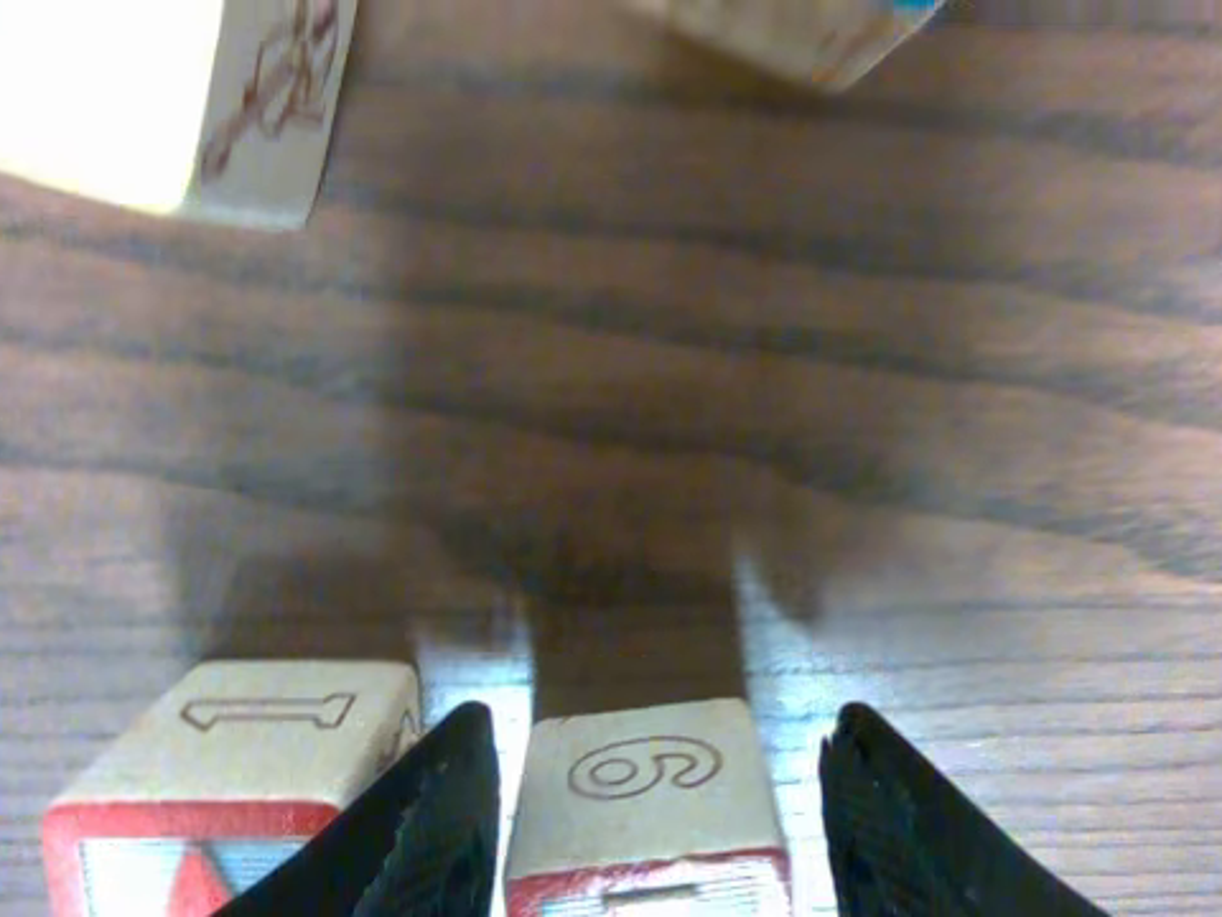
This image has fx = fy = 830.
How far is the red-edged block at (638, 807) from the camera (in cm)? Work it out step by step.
Physical span ≈ 2.8 cm
Edges: (518, 807), (775, 807)
Apparent span = 775 - 518 = 257 px
Depth = focal length * physical span / apparent span = 830 * 2.8 / 257 = 9.0 cm
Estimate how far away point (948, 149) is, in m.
0.10
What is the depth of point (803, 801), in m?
0.12
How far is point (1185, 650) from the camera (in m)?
0.11
